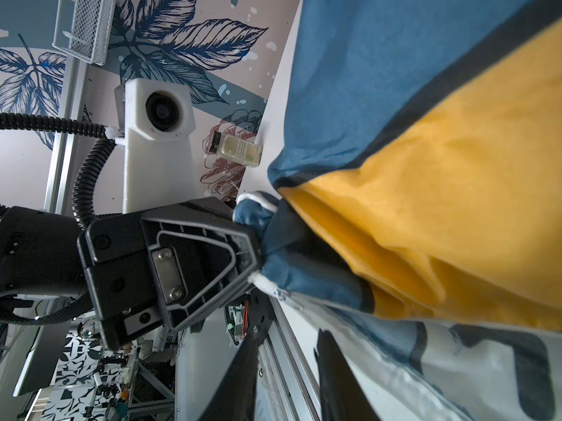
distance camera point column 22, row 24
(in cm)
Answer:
44.1 cm
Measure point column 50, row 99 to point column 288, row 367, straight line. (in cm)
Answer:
65.0 cm
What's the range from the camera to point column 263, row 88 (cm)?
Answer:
60.6 cm
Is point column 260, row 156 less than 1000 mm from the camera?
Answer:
Yes
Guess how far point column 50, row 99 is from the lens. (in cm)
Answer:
49.2 cm
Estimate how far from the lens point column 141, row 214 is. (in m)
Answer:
0.126 m
